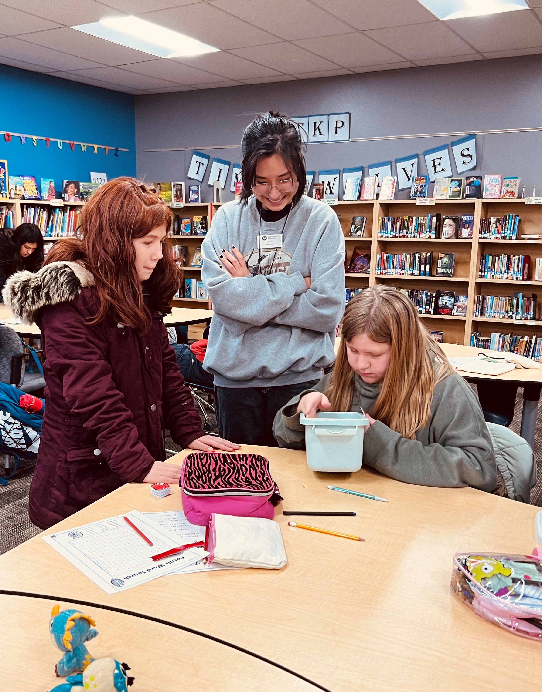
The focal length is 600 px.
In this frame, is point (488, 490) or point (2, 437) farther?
point (2, 437)

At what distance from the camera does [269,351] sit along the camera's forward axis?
5.93 feet

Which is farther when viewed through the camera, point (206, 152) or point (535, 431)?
point (206, 152)

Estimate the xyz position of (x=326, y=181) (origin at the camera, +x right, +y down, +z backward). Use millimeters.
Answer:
(608, -1816, -6562)

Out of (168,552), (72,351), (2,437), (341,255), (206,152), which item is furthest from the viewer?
(206,152)

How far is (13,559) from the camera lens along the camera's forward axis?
1.07 metres

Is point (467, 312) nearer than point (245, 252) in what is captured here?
No

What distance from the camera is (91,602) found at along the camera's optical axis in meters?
0.95

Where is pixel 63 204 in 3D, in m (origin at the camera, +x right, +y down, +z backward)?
(-2.29, -1.56, -6.57)

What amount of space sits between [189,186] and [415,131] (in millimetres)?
2868

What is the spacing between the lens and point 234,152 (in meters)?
7.06

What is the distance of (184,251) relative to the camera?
7465 mm

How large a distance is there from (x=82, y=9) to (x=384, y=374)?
4.24 m

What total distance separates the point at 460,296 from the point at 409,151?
158 centimetres

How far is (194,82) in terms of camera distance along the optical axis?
6762 mm

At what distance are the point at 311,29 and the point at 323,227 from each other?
3.64 metres

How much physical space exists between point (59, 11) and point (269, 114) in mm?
3640

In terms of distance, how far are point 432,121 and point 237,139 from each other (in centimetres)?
229

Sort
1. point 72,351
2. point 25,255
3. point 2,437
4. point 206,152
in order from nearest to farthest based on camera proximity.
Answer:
point 72,351
point 2,437
point 25,255
point 206,152

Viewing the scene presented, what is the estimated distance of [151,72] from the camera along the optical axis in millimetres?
6289

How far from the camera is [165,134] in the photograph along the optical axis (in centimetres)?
754

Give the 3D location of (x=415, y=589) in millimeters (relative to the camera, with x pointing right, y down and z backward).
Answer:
(244, 413, -1007)

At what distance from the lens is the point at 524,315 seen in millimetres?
5645
